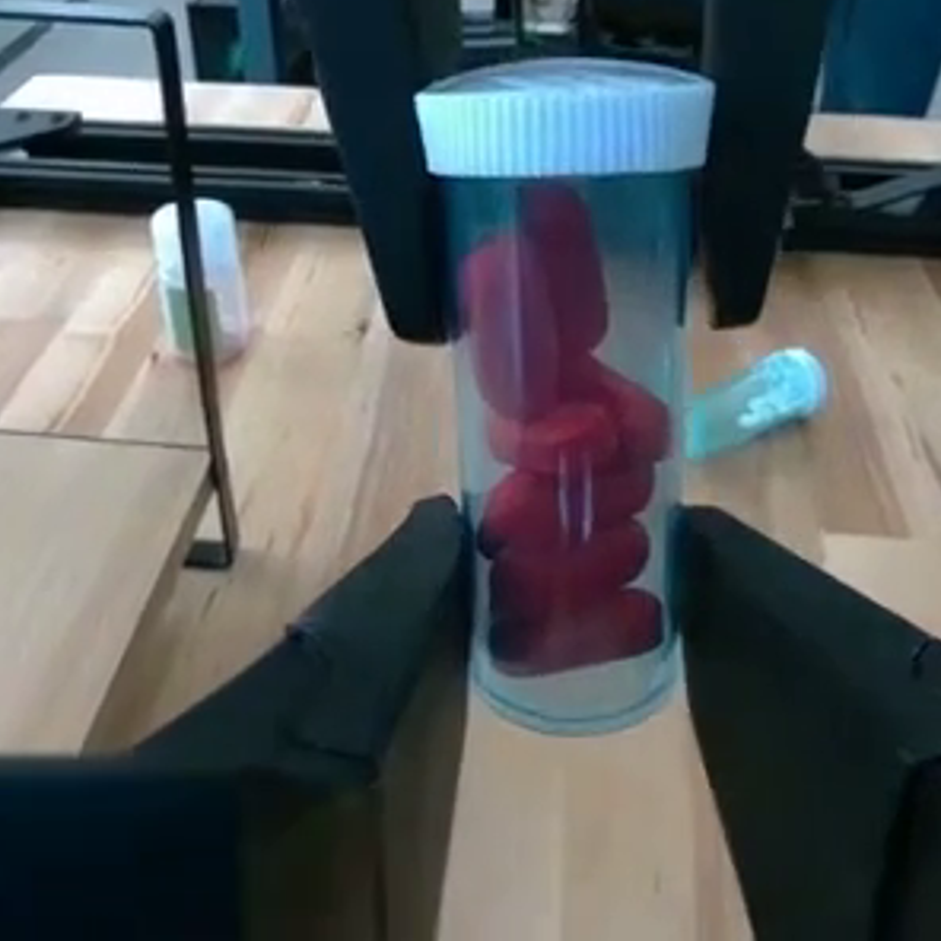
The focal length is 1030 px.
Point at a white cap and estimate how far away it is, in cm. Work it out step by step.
Position in the image: (542, 116)
Edge pixels: (418, 117), (710, 117)
Span in the image = 710 - 418 = 292 px
True span ≈ 2.5 cm
Depth = focal length · true span / span in the image = 1030 · 2.5 / 292 = 8.8 cm
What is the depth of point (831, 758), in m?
0.070
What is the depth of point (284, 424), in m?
0.401
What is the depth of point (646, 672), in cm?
10.0
